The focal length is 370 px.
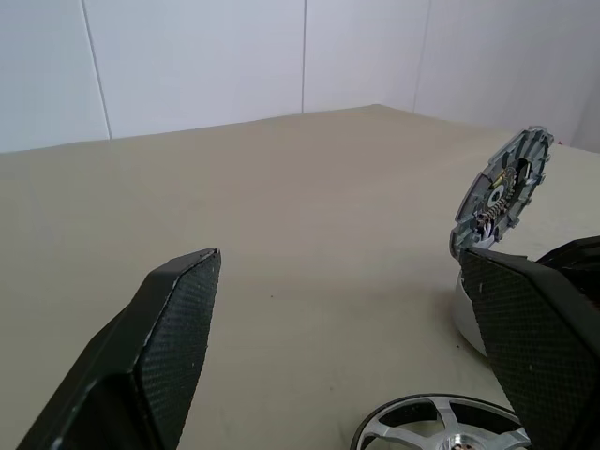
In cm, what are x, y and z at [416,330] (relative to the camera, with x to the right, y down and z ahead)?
(7.1, 6.6, 22.6)

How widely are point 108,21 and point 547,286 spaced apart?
582mm

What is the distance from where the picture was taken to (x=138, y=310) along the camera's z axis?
0.07 metres

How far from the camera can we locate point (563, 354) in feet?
0.21

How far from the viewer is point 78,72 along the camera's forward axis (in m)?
0.48

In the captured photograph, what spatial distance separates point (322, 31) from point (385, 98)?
226 millimetres

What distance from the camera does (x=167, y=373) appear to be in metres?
0.07

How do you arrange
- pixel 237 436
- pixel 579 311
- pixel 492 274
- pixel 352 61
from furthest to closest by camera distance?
pixel 352 61
pixel 237 436
pixel 492 274
pixel 579 311

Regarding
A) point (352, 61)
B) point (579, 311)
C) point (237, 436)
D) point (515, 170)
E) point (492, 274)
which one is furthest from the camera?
point (352, 61)

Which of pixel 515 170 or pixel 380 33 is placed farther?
pixel 380 33

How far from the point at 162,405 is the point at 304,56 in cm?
77.0

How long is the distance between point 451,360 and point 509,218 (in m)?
0.10

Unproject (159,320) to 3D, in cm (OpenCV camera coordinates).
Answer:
(-2.5, 1.7, 6.5)

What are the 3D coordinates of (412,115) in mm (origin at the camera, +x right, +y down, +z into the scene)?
(252, -244, 831)

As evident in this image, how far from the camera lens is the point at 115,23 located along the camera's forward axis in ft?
1.60

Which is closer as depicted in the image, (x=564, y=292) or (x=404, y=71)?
(x=564, y=292)

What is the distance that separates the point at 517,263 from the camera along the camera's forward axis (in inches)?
3.19

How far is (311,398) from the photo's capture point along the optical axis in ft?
0.59

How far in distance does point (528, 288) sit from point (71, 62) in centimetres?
57.3

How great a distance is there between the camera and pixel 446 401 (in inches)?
6.60

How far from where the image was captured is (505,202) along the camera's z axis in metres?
0.23

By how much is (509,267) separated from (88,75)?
0.57m

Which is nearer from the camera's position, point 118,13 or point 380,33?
point 118,13
